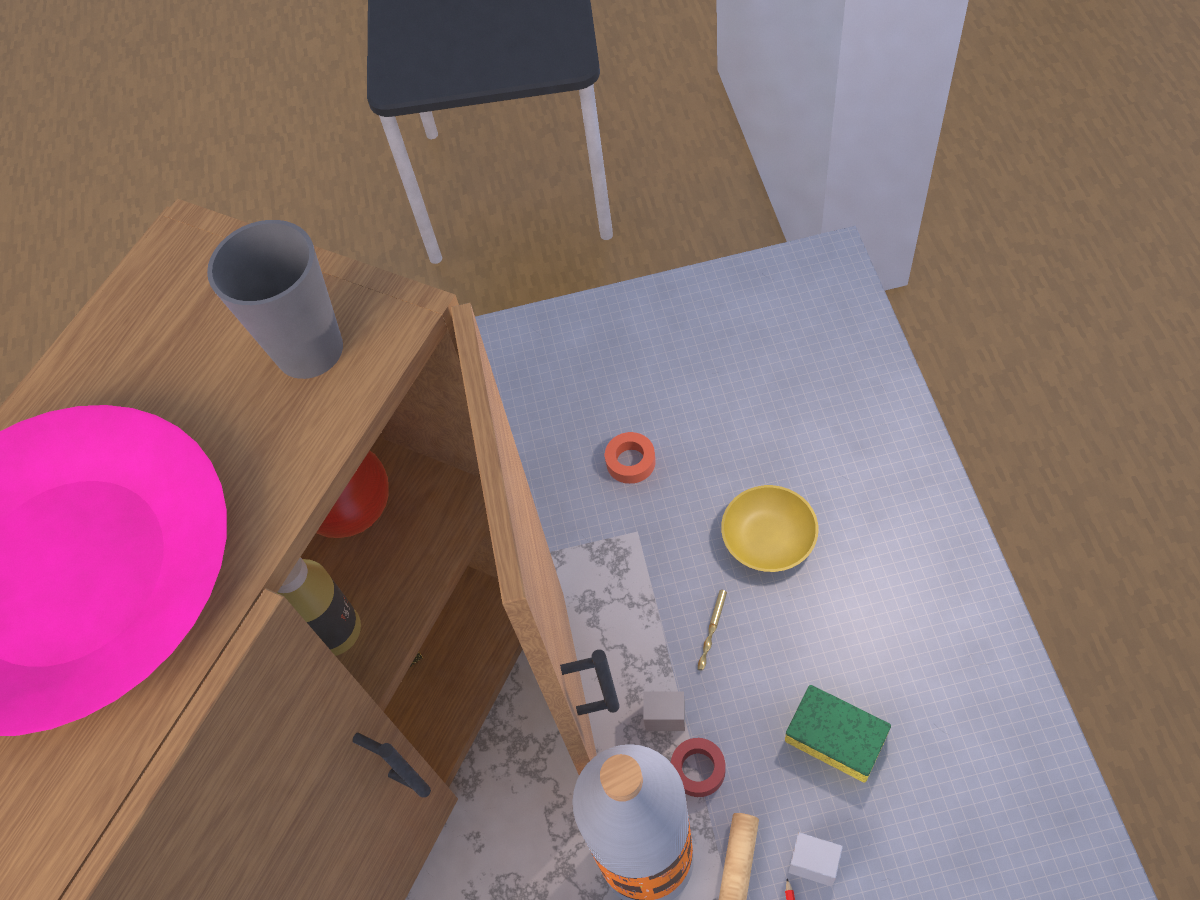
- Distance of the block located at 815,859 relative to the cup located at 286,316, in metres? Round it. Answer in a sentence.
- Between the cup located at 286,316 and the block located at 815,859, the distance is 0.7 meters.
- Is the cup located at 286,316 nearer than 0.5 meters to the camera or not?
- no
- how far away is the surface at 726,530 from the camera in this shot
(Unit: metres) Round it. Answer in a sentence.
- The estimated depth of the surface at 726,530 from the camera is 1.2 meters.
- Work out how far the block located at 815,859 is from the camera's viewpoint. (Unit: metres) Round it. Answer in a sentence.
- The distance from the camera to the block located at 815,859 comes out to 1.0 meters.
